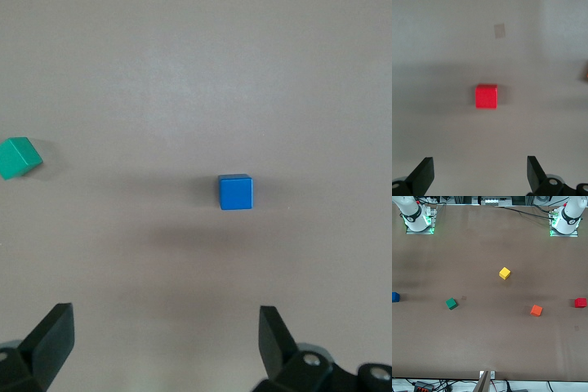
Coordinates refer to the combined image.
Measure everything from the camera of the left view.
How wide does the blue cube @ x=236, y=192 measure? -> It's about 5.3 cm across.
the depth at the green cube @ x=14, y=158? -> Estimated at 48.6 cm.
